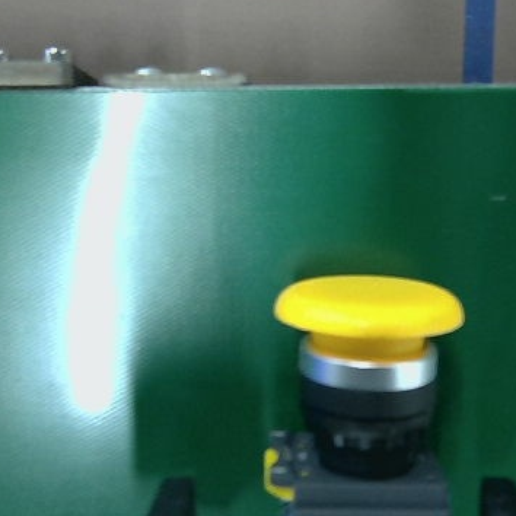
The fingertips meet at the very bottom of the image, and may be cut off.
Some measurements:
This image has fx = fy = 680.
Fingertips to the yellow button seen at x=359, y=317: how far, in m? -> 0.050 metres
